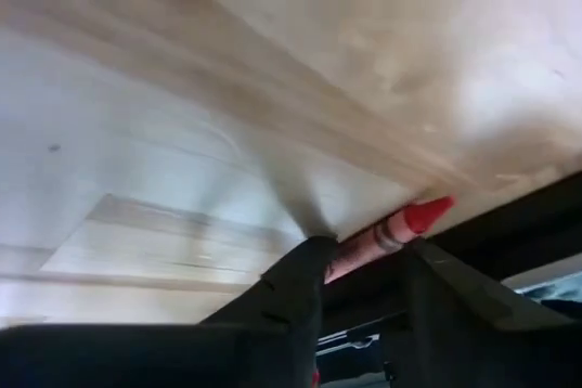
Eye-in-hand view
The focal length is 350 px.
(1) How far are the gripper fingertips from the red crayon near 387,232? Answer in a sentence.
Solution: Right now, the red crayon near 387,232 is 18 mm from the gripper tips.
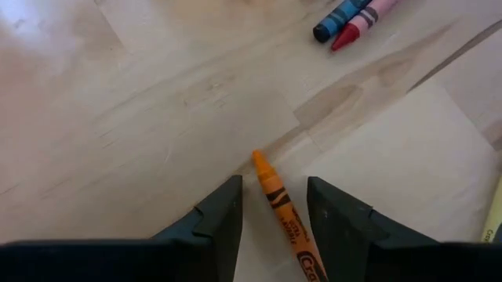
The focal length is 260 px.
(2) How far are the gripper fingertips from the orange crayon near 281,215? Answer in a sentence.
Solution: Right now, the orange crayon near 281,215 is 13 mm from the gripper tips.
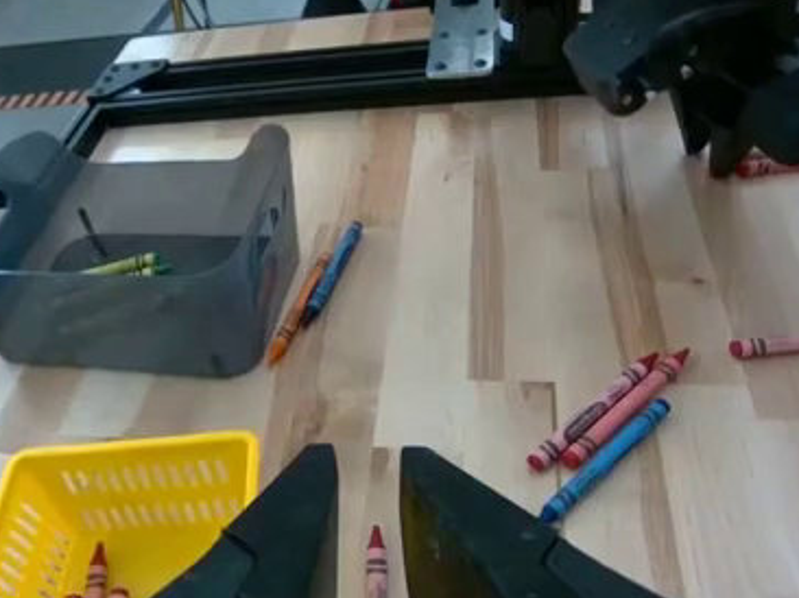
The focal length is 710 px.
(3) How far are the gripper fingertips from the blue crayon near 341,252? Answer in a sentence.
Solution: Right now, the blue crayon near 341,252 is 341 mm from the gripper tips.
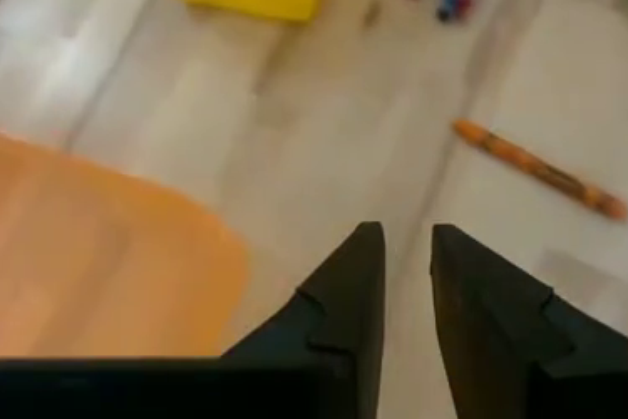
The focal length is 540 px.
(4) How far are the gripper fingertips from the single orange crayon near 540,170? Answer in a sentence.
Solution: Right now, the single orange crayon near 540,170 is 169 mm from the gripper tips.
